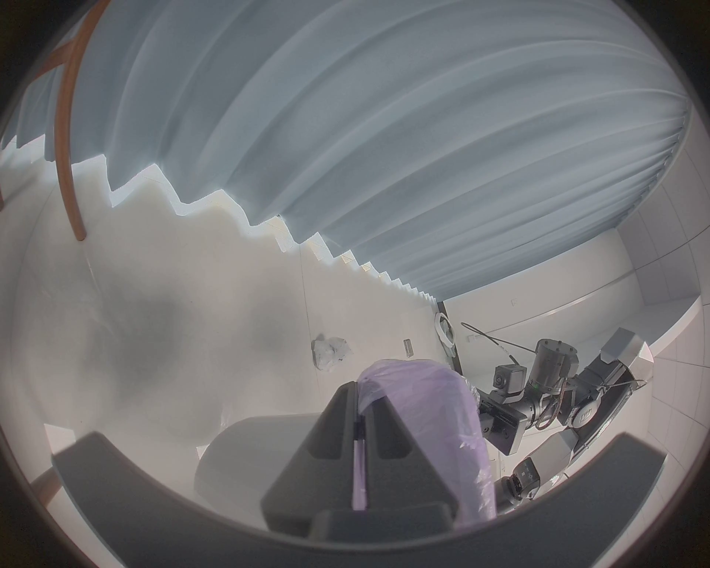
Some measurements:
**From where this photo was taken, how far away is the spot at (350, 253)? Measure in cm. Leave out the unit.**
97.4

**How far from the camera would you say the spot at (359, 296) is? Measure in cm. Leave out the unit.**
90.1

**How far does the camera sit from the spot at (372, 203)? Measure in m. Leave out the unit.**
0.620

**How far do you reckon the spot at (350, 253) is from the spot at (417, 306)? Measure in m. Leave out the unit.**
0.913

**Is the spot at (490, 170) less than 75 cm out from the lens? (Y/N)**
Y

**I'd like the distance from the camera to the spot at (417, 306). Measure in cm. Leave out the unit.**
160.0

